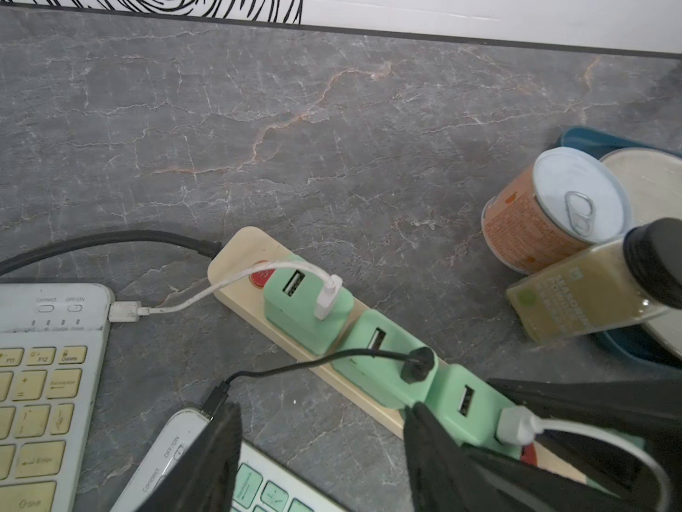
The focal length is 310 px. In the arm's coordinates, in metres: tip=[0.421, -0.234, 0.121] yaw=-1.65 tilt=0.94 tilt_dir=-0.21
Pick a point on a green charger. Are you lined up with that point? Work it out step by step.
Green charger: pixel (292, 289)
Going straight down, the gripper lands at: (292, 405)
Error right in the image ≈ -0.008 m
Error up in the image ≈ 0.048 m
Image right, in the arm's axes = (cos(yaw), sin(yaw)) = (cos(-1.65), sin(-1.65)) = (-0.079, -0.997)
Image up, in the arm's axes = (-sin(yaw), cos(yaw)) = (0.997, -0.079)
Move = error right × image right + error up × image up = -0.008 × (-0.079, -0.997) + 0.048 × (0.997, -0.079) = (0.048, 0.004) m
Goal = tip + move = (0.421, -0.234) + (0.048, 0.004) = (0.469, -0.230) m
Length of the move = √(0.048² + 0.004²) = 0.048 m
Lined up (within 0.02 m)? 0.048 ≥ 0.02, so no
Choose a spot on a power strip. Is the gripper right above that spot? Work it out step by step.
Power strip: pixel (251, 246)
Going straight down, the gripper lands at: (292, 405)
Error right in the image ≈ -0.032 m
Error up in the image ≈ 0.087 m
Image right, in the arm's axes = (cos(yaw), sin(yaw)) = (cos(-1.65), sin(-1.65)) = (-0.079, -0.997)
Image up, in the arm's axes = (-sin(yaw), cos(yaw)) = (0.997, -0.079)
Move = error right × image right + error up × image up = -0.032 × (-0.079, -0.997) + 0.087 × (0.997, -0.079) = (0.089, 0.025) m
Goal = tip + move = (0.421, -0.234) + (0.089, 0.025) = (0.510, -0.209) m
Length of the move = √(0.089² + 0.025²) = 0.092 m
Lined up (within 0.02 m)? 0.092 ≥ 0.02, so no
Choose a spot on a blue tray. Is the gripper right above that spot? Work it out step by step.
Blue tray: pixel (631, 341)
Going straight down, the gripper lands at: (292, 405)
Error right in the image ≈ 0.263 m
Error up in the image ≈ 0.040 m
Image right, in the arm's axes = (cos(yaw), sin(yaw)) = (cos(-1.65), sin(-1.65)) = (-0.079, -0.997)
Image up, in the arm's axes = (-sin(yaw), cos(yaw)) = (0.997, -0.079)
Move = error right × image right + error up × image up = 0.263 × (-0.079, -0.997) + 0.040 × (0.997, -0.079) = (0.019, -0.265) m
Goal = tip + move = (0.421, -0.234) + (0.019, -0.265) = (0.440, -0.499) m
Length of the move = √(0.019² + (-0.265)²) = 0.266 m
Lined up (within 0.02 m)? 0.266 ≥ 0.02, so no
